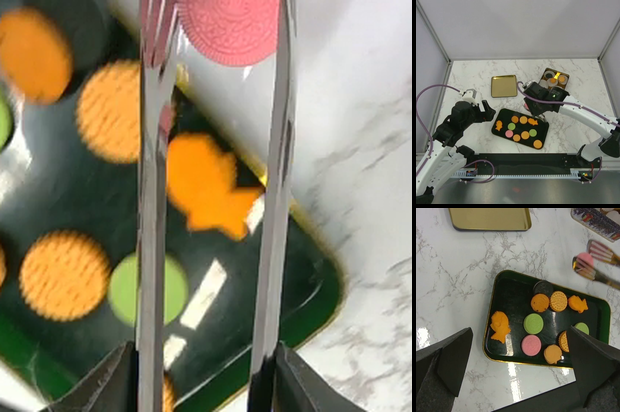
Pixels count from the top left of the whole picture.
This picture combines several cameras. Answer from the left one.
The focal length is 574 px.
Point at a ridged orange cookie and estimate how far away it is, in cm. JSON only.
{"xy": [65, 275], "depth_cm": 31.4}
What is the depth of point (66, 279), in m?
0.315
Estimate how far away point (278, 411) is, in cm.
12.9
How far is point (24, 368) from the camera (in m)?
0.332
